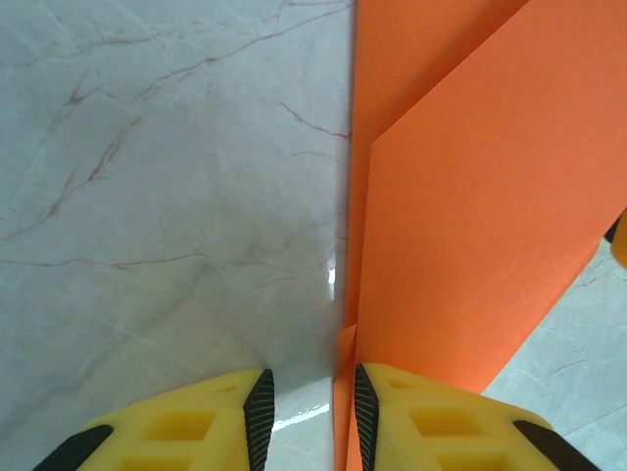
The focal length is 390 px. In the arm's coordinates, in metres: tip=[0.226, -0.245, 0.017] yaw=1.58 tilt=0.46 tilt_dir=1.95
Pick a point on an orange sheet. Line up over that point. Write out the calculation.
Orange sheet: pixel (495, 188)
Spot straight below the gripper: (305, 375)
Offset right in the picture: about 0.052 m
Offset up in the picture: about 0.044 m
Picture right, in the arm's axes = (cos(yaw), sin(yaw)) = (cos(1.58), sin(1.58)) = (-0.009, 1.000)
Picture up, in the arm's axes = (-sin(yaw), cos(yaw)) = (-1.000, -0.009)
Move = offset right * picture right + offset up * picture up = 0.052 * (-0.009, 1.000) + 0.044 * (-1.000, -0.009) = (-0.044, 0.052) m
Goal = tip + move = (0.226, -0.245) + (-0.044, 0.052) = (0.182, -0.193) m
Length of the move = sqrt((-0.044)^2 + 0.052^2) = 0.068 m
Already lined up (within 0.02 m)? 0.068 >= 0.02, so no
